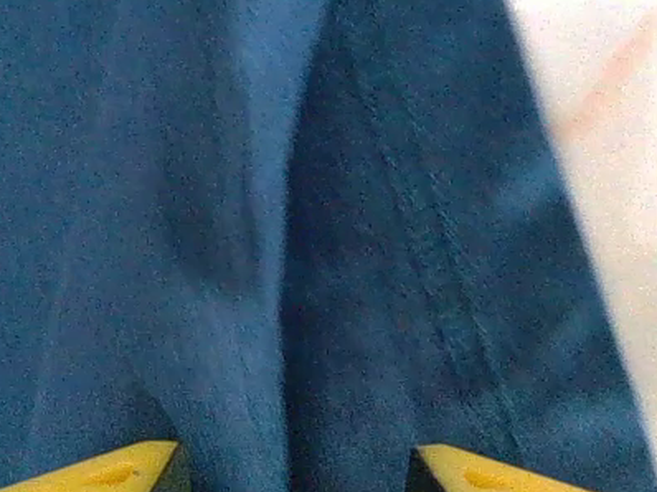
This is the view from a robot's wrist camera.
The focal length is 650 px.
lateral move to align with the navy cloth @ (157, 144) (cm; positive means right): -2.4
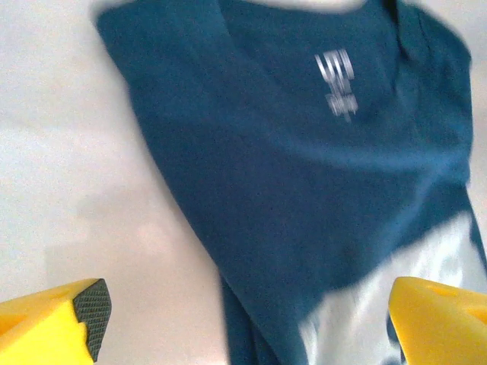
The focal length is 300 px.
lateral move to align with the t-shirt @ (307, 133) (cm; count right as positive): 3.3
